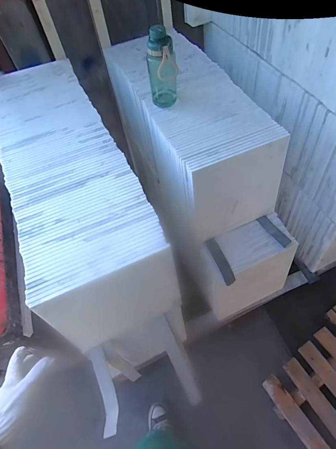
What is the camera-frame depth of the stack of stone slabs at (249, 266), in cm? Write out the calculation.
Opposite edges: (202, 286), (297, 243)
Physical span parallel to the image plane ≈ 38.2 cm
Span in the image = √((297 − 202)² + (286 − 243)²) = 104 px
Focal length ≈ 280 px
Distance = focal length × physical span ÷ span in the image = 280 × 38.2 ÷ 104 = 102.8 cm
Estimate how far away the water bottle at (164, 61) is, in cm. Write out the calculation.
Opposite edges: (156, 25), (168, 107)
Physical span parallel to the image plane ≈ 23.4 cm
Span in the image = √((168 − 156)² + (107 − 25)²) = 83 px
Distance = focal length × physical span ÷ span in the image = 280 × 23.4 ÷ 83 = 78.9 cm
